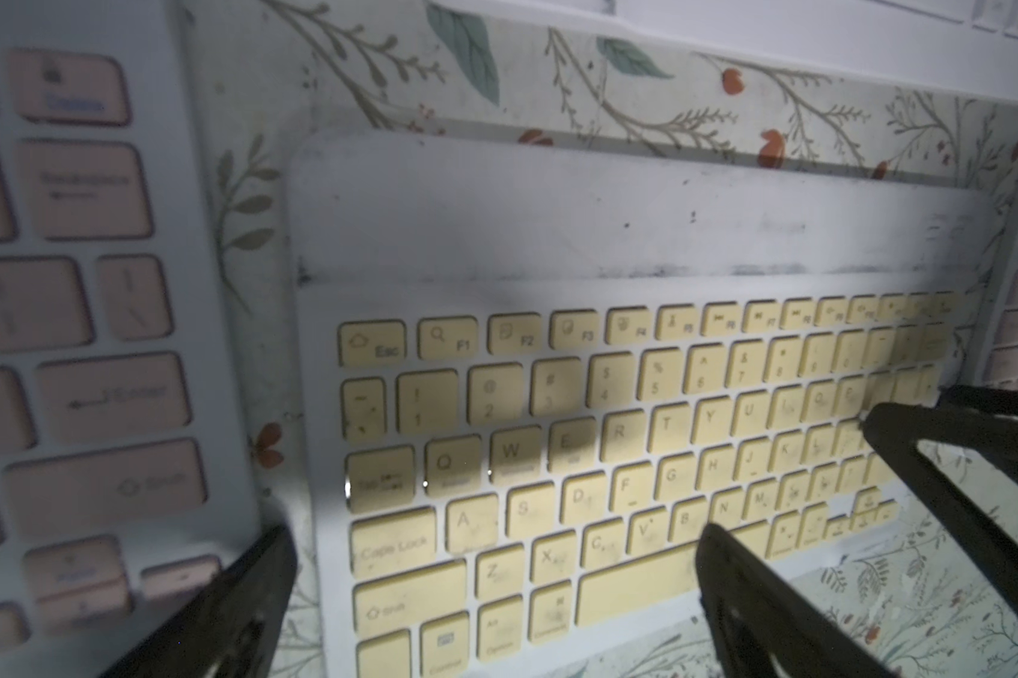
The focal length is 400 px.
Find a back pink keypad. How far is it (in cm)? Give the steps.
Pixel: (71, 301)
Opposite edges: (68, 52), (68, 632)
Span in pixels = 632 − 52 = 580 px
True span ≈ 10.4 cm
Depth = focal length × true span / span in pixels = 400 × 10.4 / 580 = 7.2 cm
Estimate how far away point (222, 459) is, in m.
0.086
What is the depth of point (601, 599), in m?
0.128
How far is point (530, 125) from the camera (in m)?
0.093
